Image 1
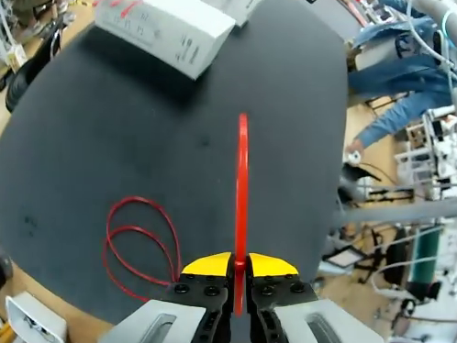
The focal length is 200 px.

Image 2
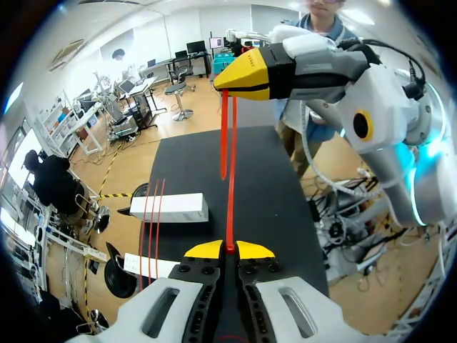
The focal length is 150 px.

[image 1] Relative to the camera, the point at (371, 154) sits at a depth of 1.996 meters.
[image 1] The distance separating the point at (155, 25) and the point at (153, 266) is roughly 0.356 meters.
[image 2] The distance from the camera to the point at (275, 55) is 0.080 meters.
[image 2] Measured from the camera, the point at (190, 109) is 2.572 meters away.
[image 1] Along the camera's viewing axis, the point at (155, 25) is 0.219 meters out.
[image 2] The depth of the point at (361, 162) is 1.682 meters.
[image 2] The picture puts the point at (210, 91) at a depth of 2.976 meters.
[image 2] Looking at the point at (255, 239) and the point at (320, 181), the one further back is the point at (320, 181).
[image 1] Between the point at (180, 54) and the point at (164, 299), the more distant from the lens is the point at (180, 54).
